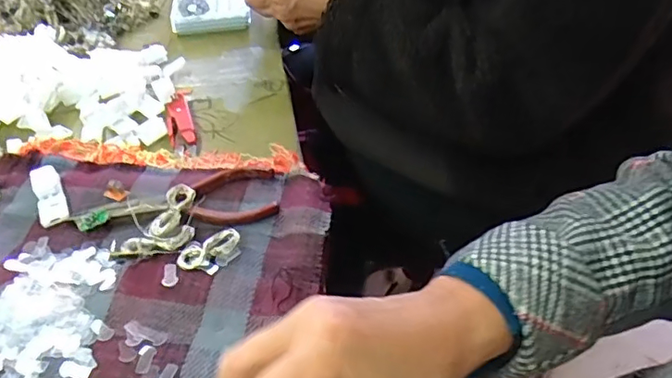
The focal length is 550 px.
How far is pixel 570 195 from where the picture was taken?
358 millimetres

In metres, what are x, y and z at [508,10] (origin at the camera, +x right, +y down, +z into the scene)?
(0.150, -0.155, 0.479)

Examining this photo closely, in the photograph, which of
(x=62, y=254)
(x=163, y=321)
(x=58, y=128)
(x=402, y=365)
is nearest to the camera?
(x=402, y=365)

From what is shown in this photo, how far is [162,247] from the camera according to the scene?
1.259 feet

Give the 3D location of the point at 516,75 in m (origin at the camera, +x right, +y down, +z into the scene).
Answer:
(0.160, -0.100, 0.485)

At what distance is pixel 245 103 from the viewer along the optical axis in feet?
1.80

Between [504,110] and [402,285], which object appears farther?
[402,285]

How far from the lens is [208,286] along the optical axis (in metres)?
0.36

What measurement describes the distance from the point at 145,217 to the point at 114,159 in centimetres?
8.9

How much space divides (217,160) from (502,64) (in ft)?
0.86

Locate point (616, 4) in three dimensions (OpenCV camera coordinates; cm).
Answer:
(23.3, -15.4, 45.7)

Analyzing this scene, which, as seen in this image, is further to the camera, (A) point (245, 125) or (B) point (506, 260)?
(A) point (245, 125)

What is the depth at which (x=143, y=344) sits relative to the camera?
1.100ft

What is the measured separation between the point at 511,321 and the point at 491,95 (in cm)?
25.9

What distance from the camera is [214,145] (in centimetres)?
50.6

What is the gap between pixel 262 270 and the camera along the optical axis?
37.4 cm

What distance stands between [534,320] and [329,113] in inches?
16.42

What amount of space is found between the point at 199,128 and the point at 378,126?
0.20 metres

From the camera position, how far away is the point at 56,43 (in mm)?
590

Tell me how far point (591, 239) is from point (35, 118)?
0.49 m

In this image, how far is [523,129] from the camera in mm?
509

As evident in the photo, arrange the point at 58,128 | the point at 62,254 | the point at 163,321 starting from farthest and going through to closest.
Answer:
the point at 58,128
the point at 62,254
the point at 163,321
